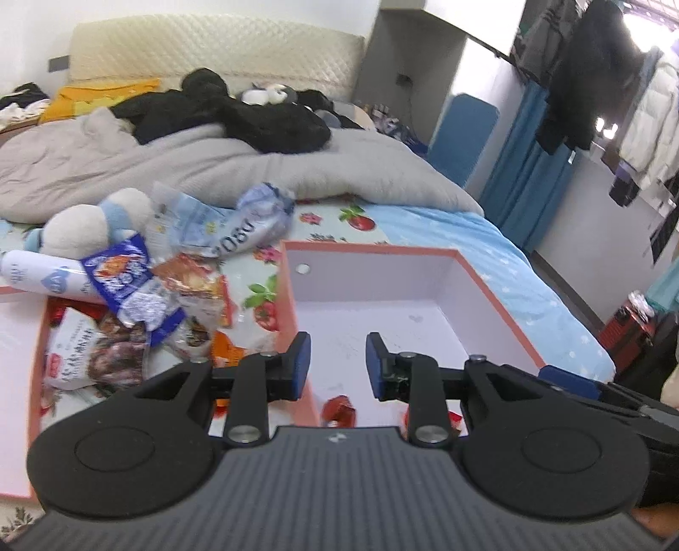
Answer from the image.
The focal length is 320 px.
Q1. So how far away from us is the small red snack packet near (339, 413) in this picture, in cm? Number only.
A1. 33.3

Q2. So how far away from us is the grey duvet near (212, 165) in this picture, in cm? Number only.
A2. 64.9

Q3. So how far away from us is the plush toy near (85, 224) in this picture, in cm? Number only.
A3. 37.5

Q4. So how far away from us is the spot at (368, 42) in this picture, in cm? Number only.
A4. 166.2

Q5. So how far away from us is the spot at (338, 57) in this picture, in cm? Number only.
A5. 166.4

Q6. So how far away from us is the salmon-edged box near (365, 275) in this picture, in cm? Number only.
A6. 50.7

